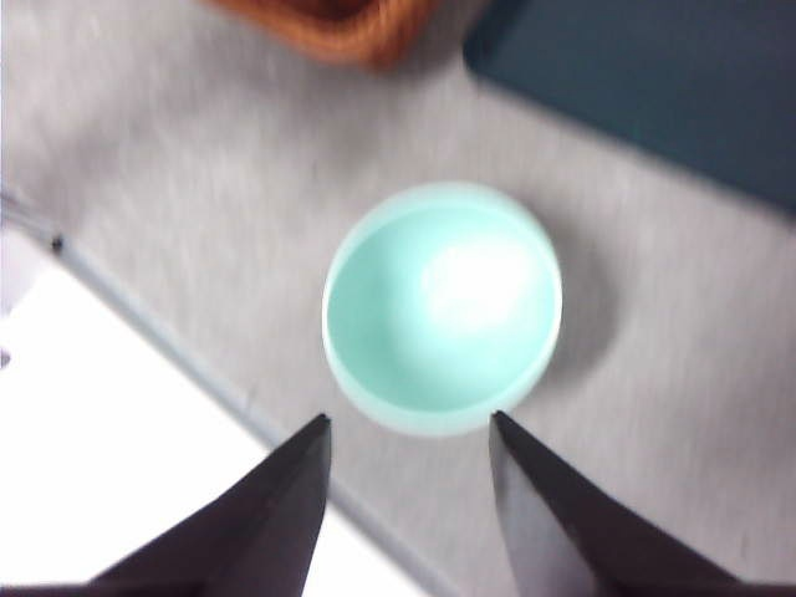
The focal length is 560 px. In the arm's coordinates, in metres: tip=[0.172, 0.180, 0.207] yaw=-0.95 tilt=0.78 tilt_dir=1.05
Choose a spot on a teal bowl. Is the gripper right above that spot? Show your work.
Teal bowl: pixel (442, 305)
Going straight down, the gripper lands at: (547, 463)
Gap right in the image ≈ -0.054 m
Gap up in the image ≈ 0.089 m
Image right, in the arm's axes = (cos(yaw), sin(yaw)) = (cos(-0.95), sin(-0.95)) = (0.582, -0.813)
Image up, in the arm's axes = (-sin(yaw), cos(yaw)) = (0.813, 0.582)
Move = gap right × image right + gap up × image up = -0.054 × (0.582, -0.813) + 0.089 × (0.813, 0.582) = (0.041, 0.096) m
Target = tip + move = (0.172, 0.180) + (0.041, 0.096) = (0.213, 0.276) m
Length of the move = √(0.041² + 0.096²) = 0.104 m
Lined up (within 0.02 m)? 0.104 ≥ 0.02, so no
